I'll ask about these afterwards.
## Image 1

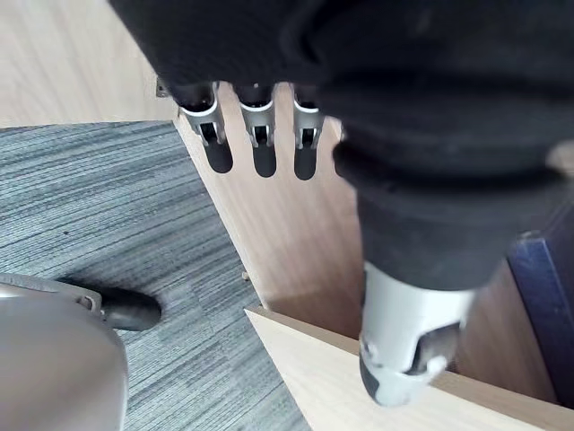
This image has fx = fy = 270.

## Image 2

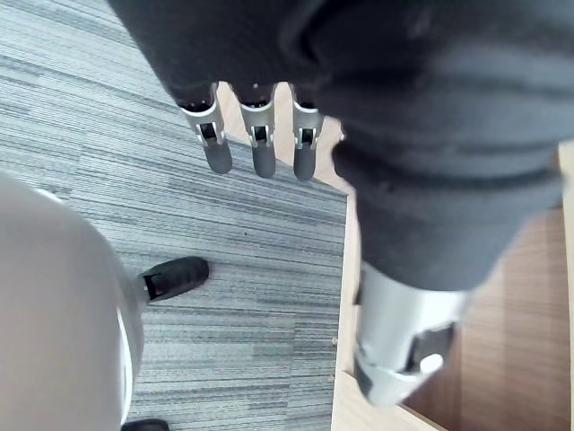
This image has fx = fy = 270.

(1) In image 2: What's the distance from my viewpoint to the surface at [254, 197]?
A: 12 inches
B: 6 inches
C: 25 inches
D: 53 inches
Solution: C
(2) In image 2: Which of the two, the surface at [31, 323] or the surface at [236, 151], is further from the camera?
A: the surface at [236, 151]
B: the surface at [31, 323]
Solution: A
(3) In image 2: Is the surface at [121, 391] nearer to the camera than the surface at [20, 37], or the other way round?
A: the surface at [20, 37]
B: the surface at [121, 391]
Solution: B
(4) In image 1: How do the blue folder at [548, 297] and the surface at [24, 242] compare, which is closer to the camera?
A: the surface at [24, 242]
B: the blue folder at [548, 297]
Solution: B
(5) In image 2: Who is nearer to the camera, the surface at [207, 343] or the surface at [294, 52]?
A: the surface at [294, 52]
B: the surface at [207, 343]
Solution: A
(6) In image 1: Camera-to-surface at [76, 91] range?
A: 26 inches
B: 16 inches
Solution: B
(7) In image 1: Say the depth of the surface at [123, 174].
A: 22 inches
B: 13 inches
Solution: A
